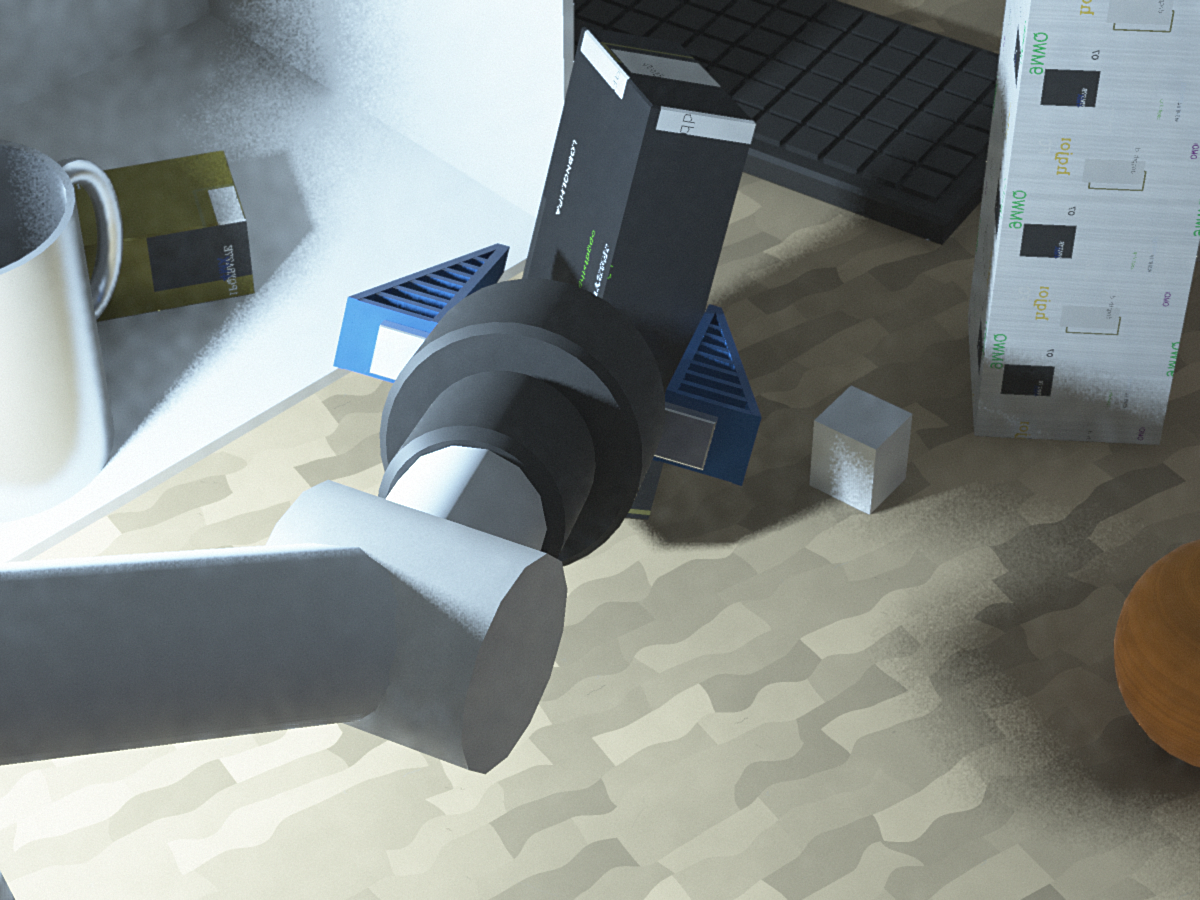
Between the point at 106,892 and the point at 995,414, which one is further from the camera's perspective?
the point at 995,414

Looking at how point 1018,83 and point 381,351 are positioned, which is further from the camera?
point 1018,83

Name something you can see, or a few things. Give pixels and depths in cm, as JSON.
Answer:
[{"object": "mug", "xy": [52, 329], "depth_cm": 90.6}]

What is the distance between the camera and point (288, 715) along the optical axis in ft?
1.946

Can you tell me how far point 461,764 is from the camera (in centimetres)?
61.5

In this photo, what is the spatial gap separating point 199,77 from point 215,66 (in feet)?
0.036

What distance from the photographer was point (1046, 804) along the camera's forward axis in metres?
0.850

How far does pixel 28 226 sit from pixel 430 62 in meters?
0.210

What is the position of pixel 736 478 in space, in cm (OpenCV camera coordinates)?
(4.3, 0.9, 79.8)

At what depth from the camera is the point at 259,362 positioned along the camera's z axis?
1013 millimetres

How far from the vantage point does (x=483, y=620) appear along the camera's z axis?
0.600 metres

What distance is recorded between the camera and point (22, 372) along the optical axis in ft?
2.968

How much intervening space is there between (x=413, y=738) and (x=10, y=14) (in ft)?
1.992

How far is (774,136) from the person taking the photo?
1110mm

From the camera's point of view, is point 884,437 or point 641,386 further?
point 884,437

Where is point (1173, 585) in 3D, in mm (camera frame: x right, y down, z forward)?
(187, 44, 832)

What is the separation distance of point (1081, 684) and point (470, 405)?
29.0 centimetres

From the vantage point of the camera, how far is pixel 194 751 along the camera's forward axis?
2.847 ft
